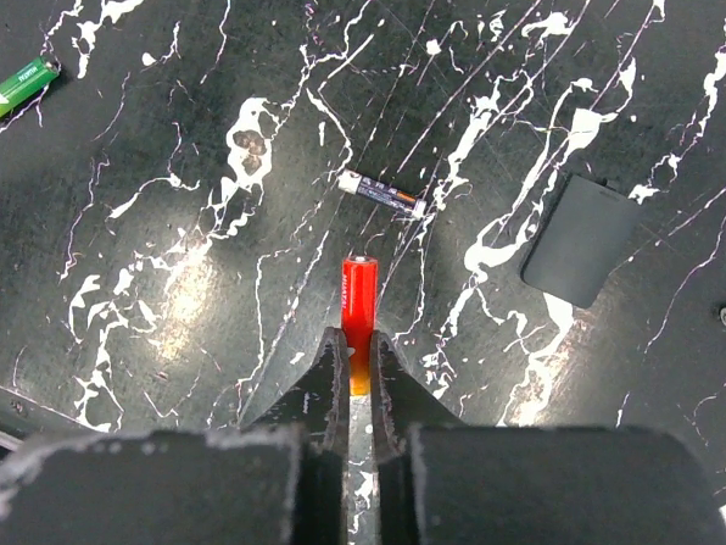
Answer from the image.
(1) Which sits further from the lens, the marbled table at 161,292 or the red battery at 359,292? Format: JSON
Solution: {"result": "marbled table"}
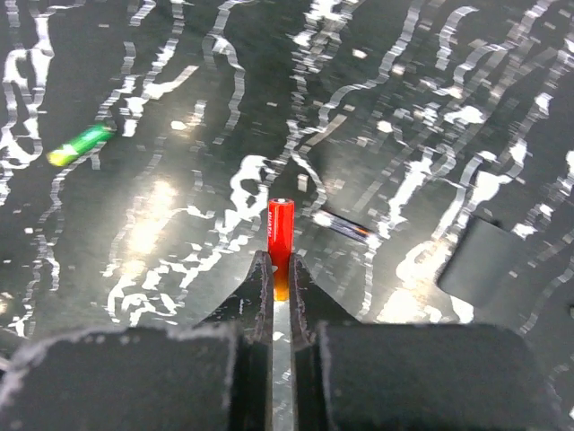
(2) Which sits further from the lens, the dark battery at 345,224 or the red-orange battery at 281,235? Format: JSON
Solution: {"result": "dark battery"}
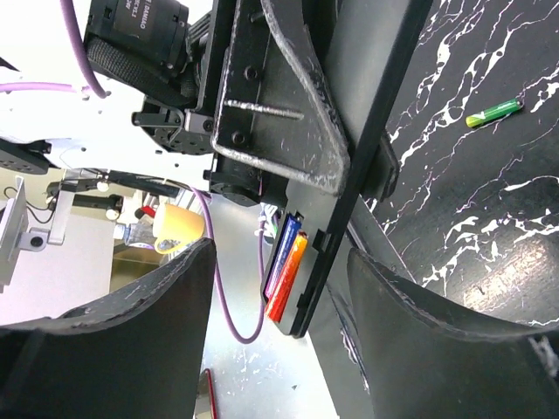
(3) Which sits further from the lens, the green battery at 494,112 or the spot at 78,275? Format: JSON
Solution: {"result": "spot at 78,275"}
